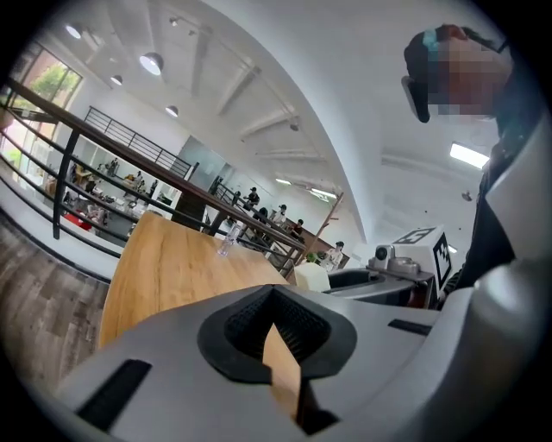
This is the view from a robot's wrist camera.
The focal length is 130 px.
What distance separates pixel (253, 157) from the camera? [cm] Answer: 601.4 centimeters.
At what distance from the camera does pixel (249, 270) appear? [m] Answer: 0.784 meters.
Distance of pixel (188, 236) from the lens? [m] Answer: 0.657 meters.
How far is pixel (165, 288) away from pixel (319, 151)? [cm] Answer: 425.2 centimeters.
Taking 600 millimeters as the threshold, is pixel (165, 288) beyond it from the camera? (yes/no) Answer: No.
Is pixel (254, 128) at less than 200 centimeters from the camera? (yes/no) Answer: No.
